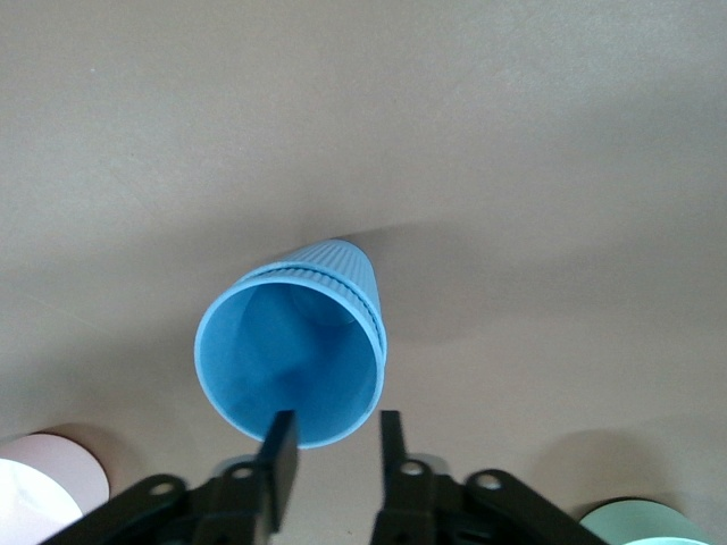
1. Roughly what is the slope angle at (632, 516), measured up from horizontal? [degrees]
~75°
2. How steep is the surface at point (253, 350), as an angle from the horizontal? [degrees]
~86°
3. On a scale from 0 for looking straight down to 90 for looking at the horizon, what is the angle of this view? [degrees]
~18°
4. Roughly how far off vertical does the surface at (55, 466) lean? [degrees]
~13°
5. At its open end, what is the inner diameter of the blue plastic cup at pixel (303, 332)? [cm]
~6.5 centimetres
